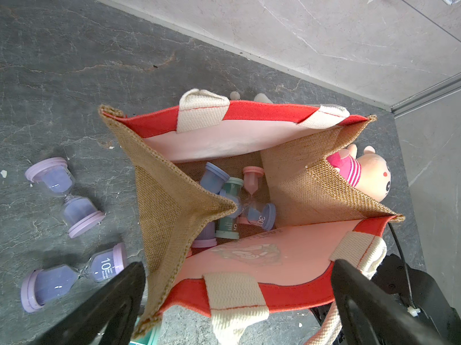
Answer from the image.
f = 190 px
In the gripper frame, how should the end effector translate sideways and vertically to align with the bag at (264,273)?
0.9 in to the right, 2.7 in down.
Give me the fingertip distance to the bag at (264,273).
3.4 in.
